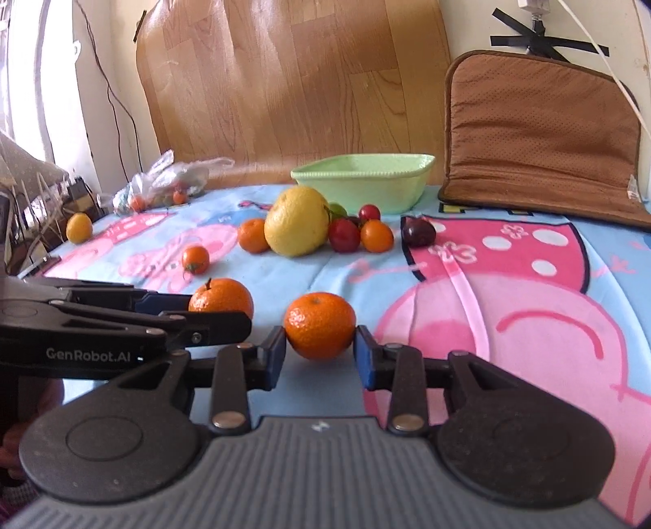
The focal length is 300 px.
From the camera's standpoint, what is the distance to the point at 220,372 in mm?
77

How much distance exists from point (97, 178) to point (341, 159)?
746 millimetres

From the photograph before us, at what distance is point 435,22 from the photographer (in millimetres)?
337

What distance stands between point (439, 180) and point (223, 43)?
0.529 meters

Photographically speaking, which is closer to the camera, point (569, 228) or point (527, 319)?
point (527, 319)

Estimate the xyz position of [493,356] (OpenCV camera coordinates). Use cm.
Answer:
(9.9, 5.3, 14.3)

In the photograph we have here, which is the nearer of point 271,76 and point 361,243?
point 361,243

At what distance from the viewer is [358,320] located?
19.4 cm

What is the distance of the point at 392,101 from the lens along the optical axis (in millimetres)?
464

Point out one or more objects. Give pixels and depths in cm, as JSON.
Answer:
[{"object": "pale green bowl", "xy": [366, 179], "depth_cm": 32.7}, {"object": "yellow fruit", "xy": [79, 228], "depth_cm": 48.8}, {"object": "big yellow grapefruit", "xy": [297, 222], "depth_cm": 25.6}, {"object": "brown cushion", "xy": [537, 134], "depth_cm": 36.1}, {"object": "dark plum", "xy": [419, 232], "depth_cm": 25.8}]

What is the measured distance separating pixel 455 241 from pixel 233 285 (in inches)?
7.96

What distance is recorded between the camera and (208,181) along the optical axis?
0.650 meters

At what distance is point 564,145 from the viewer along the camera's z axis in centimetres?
34.3

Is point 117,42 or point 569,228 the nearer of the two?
point 569,228

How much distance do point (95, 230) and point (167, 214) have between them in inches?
8.61

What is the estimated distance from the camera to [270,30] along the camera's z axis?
458mm

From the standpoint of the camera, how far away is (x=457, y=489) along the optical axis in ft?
0.115

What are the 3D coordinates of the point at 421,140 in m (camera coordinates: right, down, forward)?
(0.184, -0.212, 0.482)
